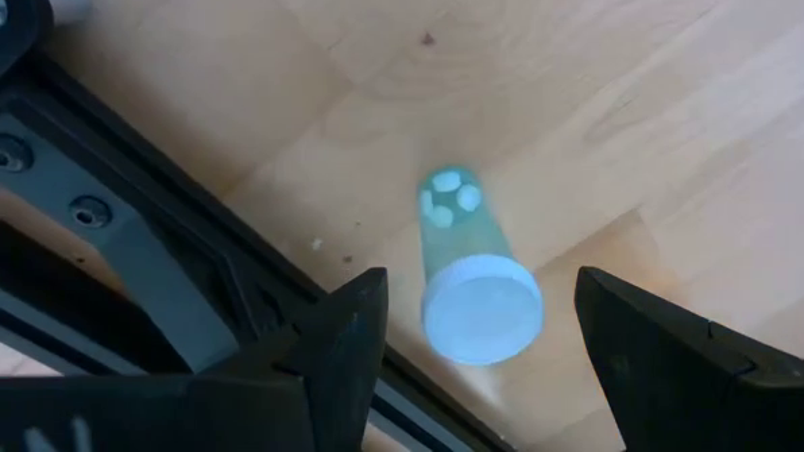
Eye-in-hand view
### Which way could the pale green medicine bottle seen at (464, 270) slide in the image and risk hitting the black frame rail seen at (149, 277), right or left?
Left.

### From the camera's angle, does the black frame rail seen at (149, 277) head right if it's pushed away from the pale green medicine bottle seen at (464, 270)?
No.

